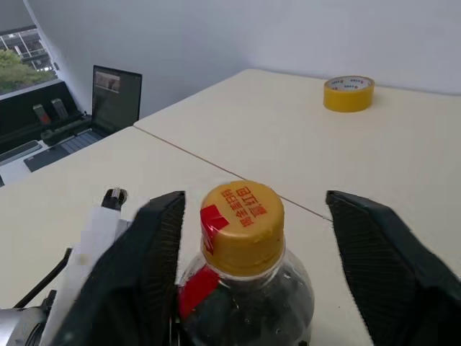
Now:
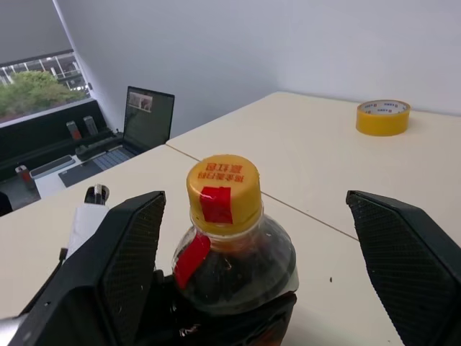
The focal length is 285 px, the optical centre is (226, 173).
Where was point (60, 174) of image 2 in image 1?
[25, 160]
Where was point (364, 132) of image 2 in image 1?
[332, 108]
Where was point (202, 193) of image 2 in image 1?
moved
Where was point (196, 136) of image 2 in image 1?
[164, 116]
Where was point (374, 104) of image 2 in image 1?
[341, 81]
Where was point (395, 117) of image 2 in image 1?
[361, 93]
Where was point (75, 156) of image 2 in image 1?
[41, 141]
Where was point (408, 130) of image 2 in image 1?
[373, 106]
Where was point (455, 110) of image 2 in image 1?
[418, 86]
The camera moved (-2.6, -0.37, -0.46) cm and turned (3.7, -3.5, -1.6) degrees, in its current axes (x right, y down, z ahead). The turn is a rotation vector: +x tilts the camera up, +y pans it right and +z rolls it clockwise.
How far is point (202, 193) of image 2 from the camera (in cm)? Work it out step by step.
In image 1: it moved, so can't triangulate
Depth ≈ 8.9 cm
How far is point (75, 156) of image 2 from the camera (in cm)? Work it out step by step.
In image 1: (41, 141)
Lens distortion: small
Without the rotation = (41, 141) rotated by (-3.7, 3.5, 1.6) degrees = (66, 156)
Shift in x = 66 - 75 = -9 px, too small to triangulate
Depth ≈ 91.0 cm
